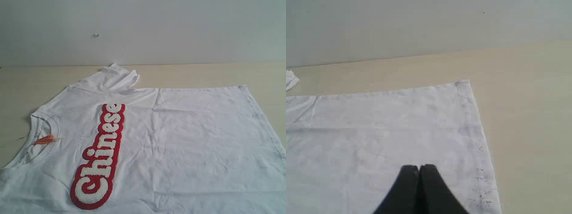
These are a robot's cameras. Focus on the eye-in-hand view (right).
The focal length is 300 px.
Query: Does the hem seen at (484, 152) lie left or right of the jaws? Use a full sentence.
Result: In this image, the hem seen at (484, 152) sits on the gripper's right.
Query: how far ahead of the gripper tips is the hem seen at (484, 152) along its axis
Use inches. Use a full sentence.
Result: To be level with the hem seen at (484, 152), the gripper must still advance 9.4 inches.
